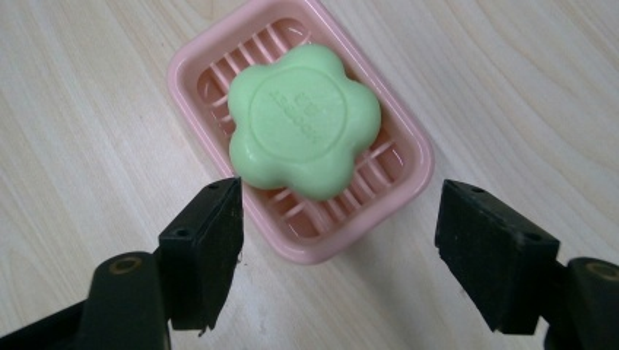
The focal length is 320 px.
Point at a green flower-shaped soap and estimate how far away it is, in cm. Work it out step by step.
Location: (305, 120)
Edge pixels: (304, 45), (304, 197)
Size in the image = 197 - 45 = 152 px
Real size ≈ 6.5 cm
Depth = focal length · real size / size in the image = 320 · 6.5 / 152 = 13.7 cm
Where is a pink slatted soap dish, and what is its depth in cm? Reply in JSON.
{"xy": [409, 150], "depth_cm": 14.2}
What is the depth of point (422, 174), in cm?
13.6
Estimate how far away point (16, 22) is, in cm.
19.5
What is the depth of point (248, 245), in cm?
17.2
